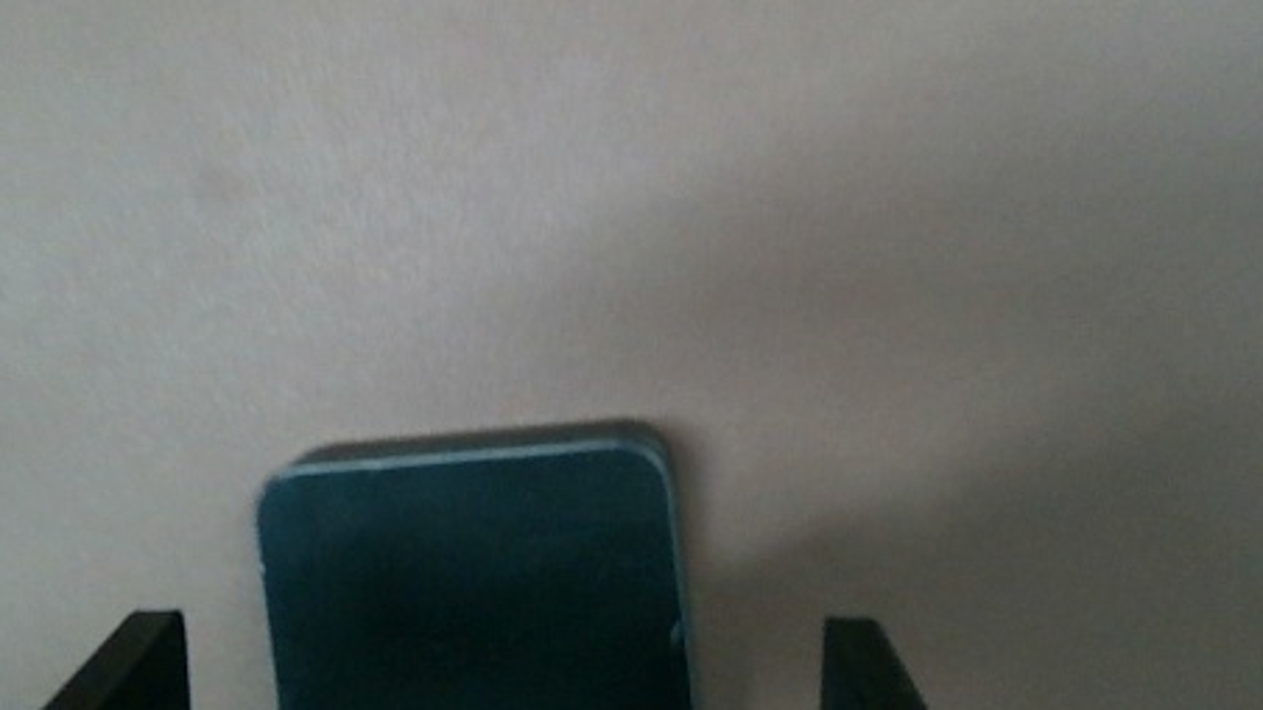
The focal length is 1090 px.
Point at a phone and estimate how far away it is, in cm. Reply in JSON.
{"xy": [476, 593], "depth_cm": 18.3}
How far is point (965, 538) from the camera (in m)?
0.18
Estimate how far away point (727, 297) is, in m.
0.19
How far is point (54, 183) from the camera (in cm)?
20.6
